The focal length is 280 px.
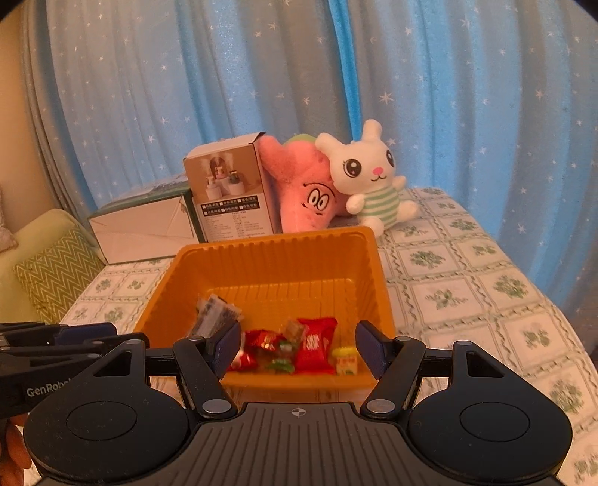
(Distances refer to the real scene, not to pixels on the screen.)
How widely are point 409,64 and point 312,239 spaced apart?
45.2 cm

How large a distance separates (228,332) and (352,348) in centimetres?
19.5

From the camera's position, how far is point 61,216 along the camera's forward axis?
100.5cm

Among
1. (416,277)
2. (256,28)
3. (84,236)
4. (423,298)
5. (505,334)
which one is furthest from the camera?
(84,236)

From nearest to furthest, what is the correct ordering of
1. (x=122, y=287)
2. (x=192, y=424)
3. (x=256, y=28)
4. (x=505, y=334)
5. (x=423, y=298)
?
(x=192, y=424) < (x=505, y=334) < (x=423, y=298) < (x=122, y=287) < (x=256, y=28)

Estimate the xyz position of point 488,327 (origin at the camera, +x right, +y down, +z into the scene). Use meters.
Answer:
(0.221, 0.080, 0.264)

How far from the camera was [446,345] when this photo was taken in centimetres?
26.4

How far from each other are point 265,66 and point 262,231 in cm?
43.9

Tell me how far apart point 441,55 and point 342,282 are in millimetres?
576

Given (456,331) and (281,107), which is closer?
(456,331)

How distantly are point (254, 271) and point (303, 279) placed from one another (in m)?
0.07

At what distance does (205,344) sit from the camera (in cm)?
9.5

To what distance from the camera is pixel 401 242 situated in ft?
1.43

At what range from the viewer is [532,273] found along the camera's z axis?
62.8 cm

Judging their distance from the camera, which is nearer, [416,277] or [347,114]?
[416,277]

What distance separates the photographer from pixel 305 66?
50.4 centimetres

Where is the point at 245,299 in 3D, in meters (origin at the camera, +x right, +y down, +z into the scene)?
(-0.072, 0.057, 0.378)

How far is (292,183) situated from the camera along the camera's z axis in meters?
0.47

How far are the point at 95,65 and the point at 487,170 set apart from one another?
4.457 feet

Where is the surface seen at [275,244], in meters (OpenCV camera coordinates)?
(-0.030, -0.018, 0.366)

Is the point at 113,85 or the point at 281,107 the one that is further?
the point at 113,85

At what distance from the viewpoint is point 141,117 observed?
0.73 meters

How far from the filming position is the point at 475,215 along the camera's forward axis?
0.65 meters
